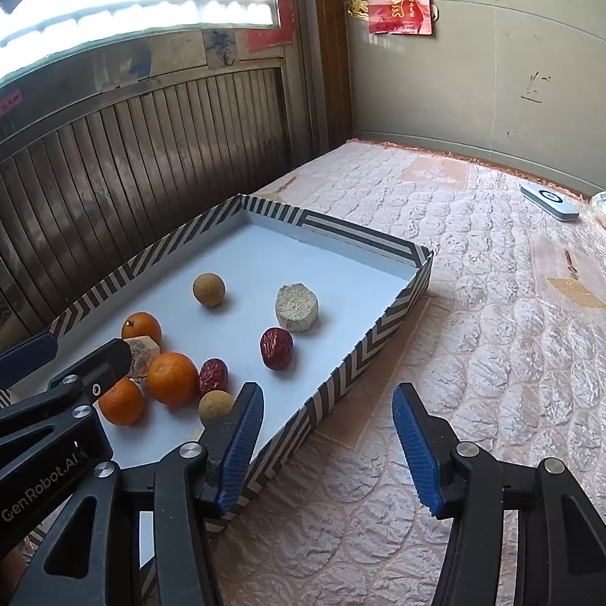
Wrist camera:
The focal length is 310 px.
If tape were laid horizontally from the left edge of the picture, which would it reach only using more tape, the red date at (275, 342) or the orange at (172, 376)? the red date
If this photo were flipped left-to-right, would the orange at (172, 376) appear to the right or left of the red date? right
